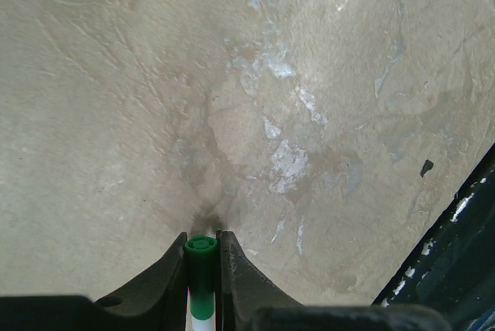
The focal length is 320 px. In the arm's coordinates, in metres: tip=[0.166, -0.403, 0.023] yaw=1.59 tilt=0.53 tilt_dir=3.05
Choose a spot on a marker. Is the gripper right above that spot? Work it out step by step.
Marker: pixel (201, 246)
Going straight down, the gripper lands at: (209, 238)
Gap right in the image ≈ -0.004 m
Gap up in the image ≈ 0.003 m
Image right, in the arm's axes = (cos(yaw), sin(yaw)) = (cos(1.59), sin(1.59)) = (-0.019, 1.000)
Image up, in the arm's axes = (-sin(yaw), cos(yaw)) = (-1.000, -0.019)
Move = gap right × image right + gap up × image up = -0.004 × (-0.019, 1.000) + 0.003 × (-1.000, -0.019) = (-0.003, -0.004) m
Goal = tip + move = (0.166, -0.403) + (-0.003, -0.004) = (0.163, -0.407) m
Length of the move = √((-0.003)² + (-0.004)²) = 0.005 m
Lined up (within 0.02 m)? 0.005 < 0.02, so yes
